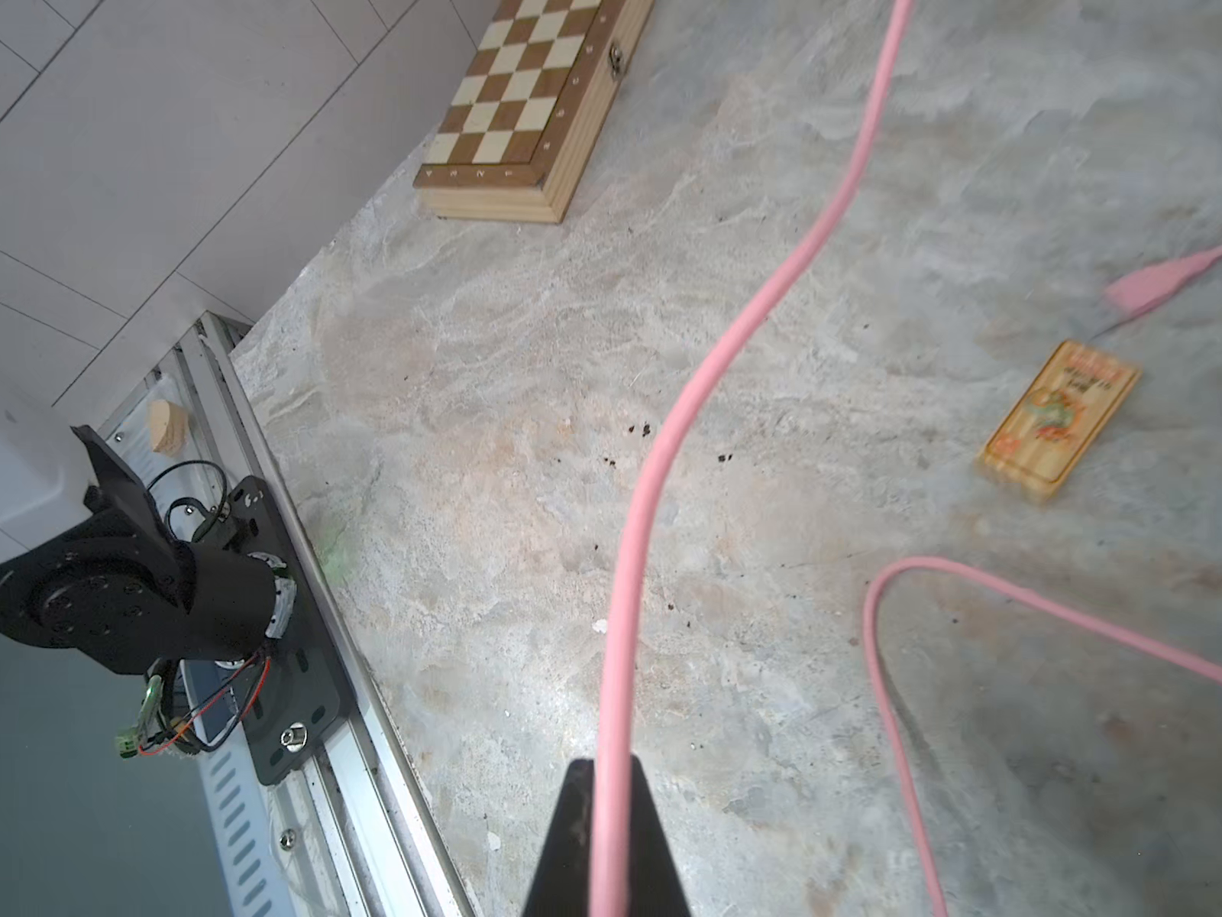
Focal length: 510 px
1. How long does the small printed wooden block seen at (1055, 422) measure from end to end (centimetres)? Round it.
6 centimeters
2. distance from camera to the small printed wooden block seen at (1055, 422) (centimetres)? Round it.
21 centimeters
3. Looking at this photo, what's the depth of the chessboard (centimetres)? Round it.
36 centimeters
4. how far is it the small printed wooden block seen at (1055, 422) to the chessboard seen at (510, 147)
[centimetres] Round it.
35 centimeters
